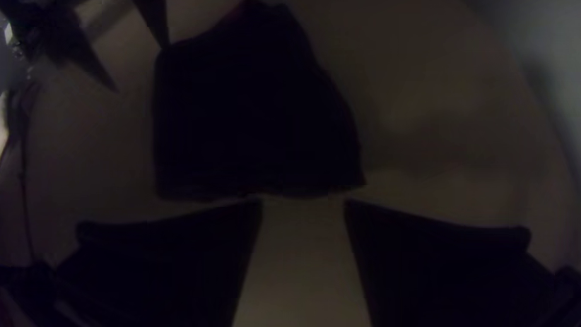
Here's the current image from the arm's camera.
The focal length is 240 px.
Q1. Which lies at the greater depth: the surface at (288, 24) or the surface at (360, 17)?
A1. The surface at (360, 17) is further.

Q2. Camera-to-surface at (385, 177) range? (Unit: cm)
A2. Estimated at 19.0 cm.

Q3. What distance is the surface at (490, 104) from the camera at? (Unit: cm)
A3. 20.3 cm.

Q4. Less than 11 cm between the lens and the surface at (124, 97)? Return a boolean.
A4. False

